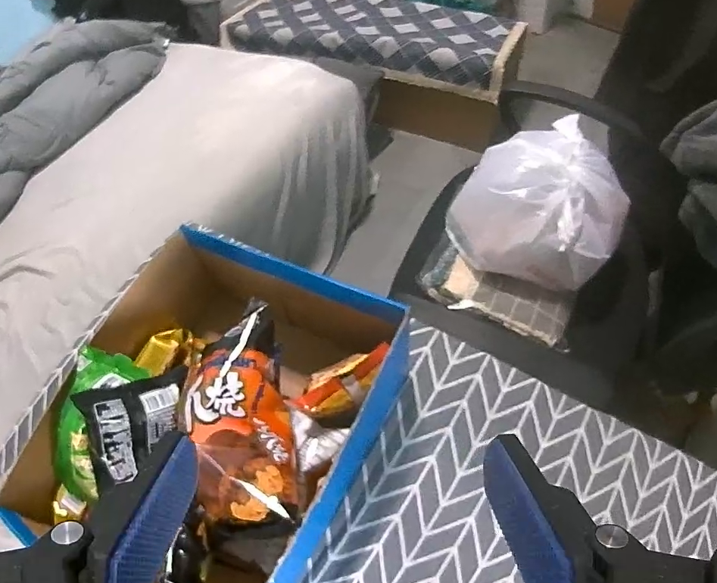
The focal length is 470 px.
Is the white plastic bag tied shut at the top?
Yes, it is.
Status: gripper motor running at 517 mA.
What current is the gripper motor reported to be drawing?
517 mA
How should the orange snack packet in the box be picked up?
Grip it gently around the middle and lift it straight up, so the contents aren't crushed.
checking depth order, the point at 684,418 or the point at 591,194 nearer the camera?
the point at 591,194
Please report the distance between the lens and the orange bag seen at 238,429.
Depth: 28.0 cm.
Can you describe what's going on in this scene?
An open cardboard box with blue edges holds colorful snack packets on a surface with a grey and white zigzag pattern. Behind it are a bed with pale sheets and a dark chair with a knotted white plastic bag on it. Two gripper fingers reach in from the bottom of the view.
